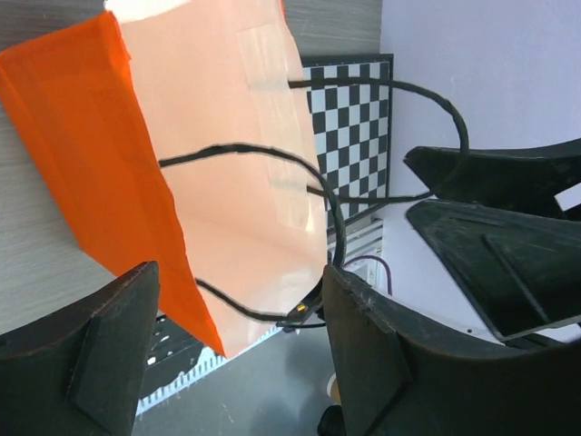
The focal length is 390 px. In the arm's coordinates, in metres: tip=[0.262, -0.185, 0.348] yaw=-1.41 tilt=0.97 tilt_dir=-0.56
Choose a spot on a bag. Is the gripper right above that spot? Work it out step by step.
Bag: at (133, 154)
Where the gripper would land: (9, 188)
Offset right in the image ≈ 0.005 m
Offset up in the image ≈ 0.040 m
Image right, in the arm's axes = (cos(yaw), sin(yaw)) = (cos(-1.41), sin(-1.41)) = (0.160, -0.987)
Image up, in the arm's axes = (-sin(yaw), cos(yaw)) = (0.987, 0.160)
Move = offset right × image right + offset up × image up = 0.005 × (0.160, -0.987) + 0.040 × (0.987, 0.160) = (0.040, 0.001) m
Target = tip + move = (0.262, -0.185) + (0.040, 0.001) = (0.302, -0.184) m
Distance to move = √(0.040² + 0.001²) = 0.040 m
Lined up (within 0.02 m)? 0.040 ≥ 0.02, so no
